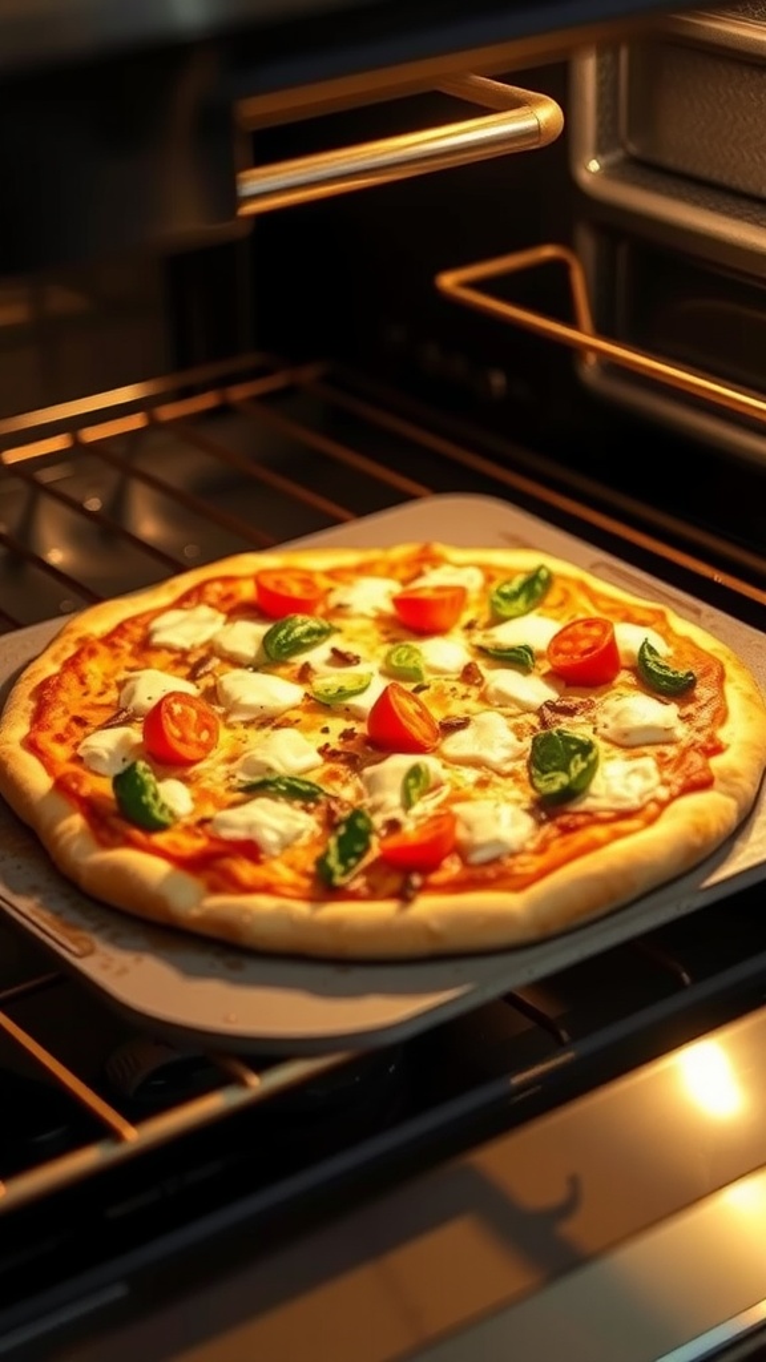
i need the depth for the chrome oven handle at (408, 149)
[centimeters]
130.7 cm.
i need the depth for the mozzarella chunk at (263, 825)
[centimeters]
135.3 cm.
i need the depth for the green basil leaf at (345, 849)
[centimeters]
132.6 cm.
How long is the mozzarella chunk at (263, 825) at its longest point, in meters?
0.043 m.
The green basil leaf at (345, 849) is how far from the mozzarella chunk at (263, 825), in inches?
1.8 in.
